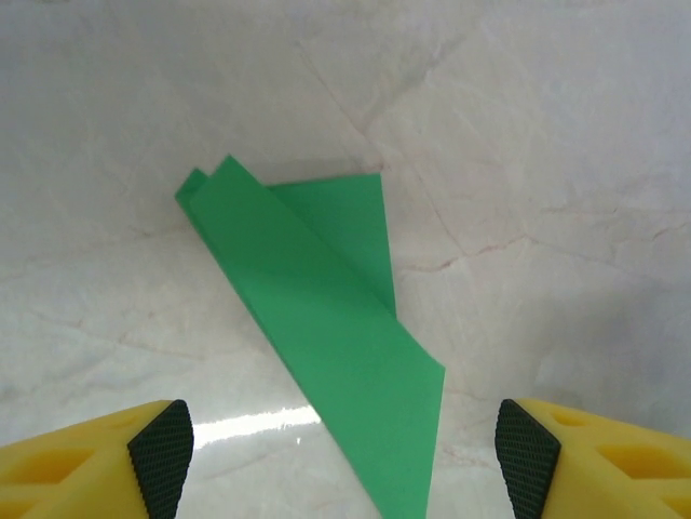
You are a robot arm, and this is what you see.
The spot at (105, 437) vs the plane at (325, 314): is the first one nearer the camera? yes
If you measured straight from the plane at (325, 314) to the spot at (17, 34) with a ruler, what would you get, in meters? The distance is about 0.140 m.
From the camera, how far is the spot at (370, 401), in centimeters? Somewhere near 17.9 cm.
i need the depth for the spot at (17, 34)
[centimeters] The spot at (17, 34) sits about 13.5 cm away.
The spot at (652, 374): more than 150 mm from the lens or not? yes
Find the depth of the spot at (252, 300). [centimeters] Its depth is about 16.2 cm.
